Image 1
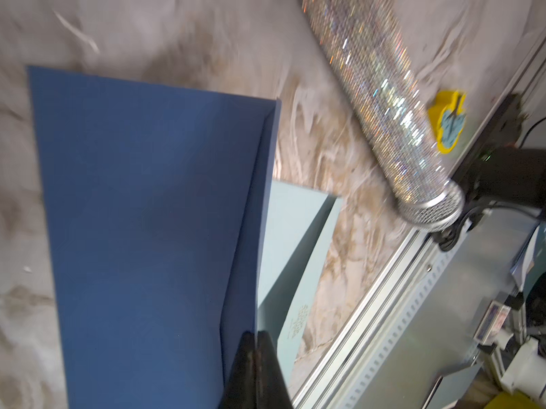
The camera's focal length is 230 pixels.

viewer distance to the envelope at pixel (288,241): 19.1 centimeters
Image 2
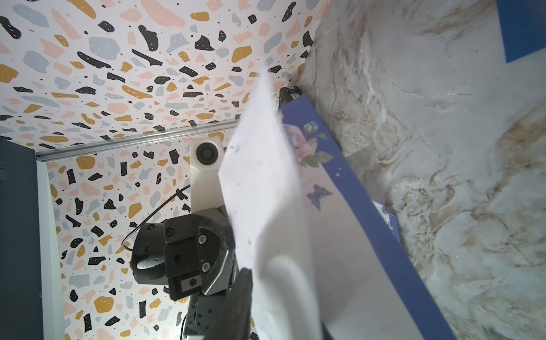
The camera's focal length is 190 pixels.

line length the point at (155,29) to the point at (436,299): 64.2 centimeters
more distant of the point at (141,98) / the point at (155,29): The point at (141,98)
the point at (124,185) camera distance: 75.5 centimeters
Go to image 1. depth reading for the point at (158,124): 11.1 centimeters
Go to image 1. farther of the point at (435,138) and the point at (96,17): The point at (435,138)
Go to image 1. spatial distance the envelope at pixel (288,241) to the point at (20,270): 16.3 centimeters
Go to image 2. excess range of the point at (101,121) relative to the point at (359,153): 23.3 centimeters
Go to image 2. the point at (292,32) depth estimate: 46.3 centimeters
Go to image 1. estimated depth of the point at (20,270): 10.5 centimeters
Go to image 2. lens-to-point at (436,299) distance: 27.6 centimeters
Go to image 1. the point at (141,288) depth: 12.7 centimeters
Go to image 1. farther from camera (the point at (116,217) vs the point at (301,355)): The point at (301,355)
